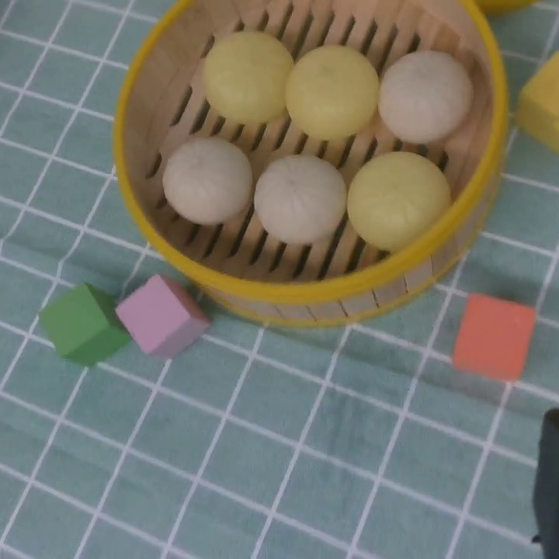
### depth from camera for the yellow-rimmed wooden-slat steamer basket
13.8 in

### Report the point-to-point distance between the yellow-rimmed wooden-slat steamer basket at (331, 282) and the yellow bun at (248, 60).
5.7 in

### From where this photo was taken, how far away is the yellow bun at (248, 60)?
15.9 in

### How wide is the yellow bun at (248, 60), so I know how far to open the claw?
1.9 in

